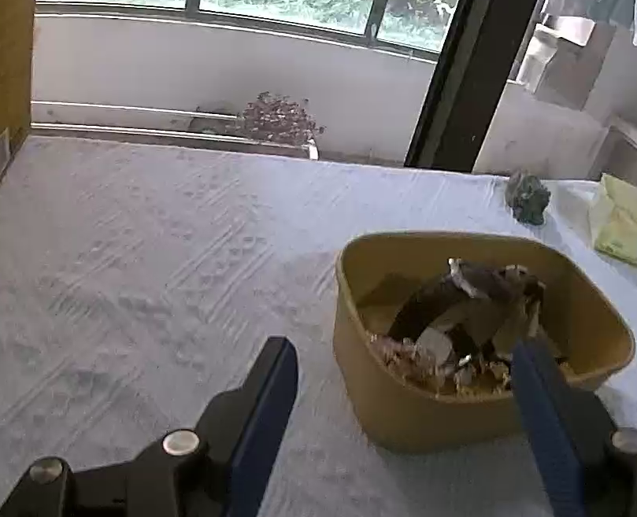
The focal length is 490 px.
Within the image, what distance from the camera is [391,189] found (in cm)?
43.5

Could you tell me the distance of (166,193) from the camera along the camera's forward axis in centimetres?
35.6

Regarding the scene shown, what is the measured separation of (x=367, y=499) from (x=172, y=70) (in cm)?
184.8

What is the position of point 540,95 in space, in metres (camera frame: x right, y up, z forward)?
(1.025, 0.764, 2.003)

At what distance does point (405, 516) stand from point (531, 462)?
80mm

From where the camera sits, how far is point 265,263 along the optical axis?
0.32 meters

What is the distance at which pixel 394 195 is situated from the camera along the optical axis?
1.400 ft

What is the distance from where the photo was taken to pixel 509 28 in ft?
1.65

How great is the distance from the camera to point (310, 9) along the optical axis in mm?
1803

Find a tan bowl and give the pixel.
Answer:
(432, 419)

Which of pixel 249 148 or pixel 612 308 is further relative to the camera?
pixel 249 148

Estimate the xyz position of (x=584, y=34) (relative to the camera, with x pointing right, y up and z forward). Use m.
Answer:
(1.215, 1.051, 1.834)

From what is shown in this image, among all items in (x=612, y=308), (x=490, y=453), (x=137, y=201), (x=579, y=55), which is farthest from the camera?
(x=579, y=55)

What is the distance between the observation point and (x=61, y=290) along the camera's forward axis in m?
0.26

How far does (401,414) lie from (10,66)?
0.35 metres

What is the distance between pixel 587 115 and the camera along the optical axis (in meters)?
2.10

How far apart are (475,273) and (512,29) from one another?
42.2 cm

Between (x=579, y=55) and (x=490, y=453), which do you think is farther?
(x=579, y=55)
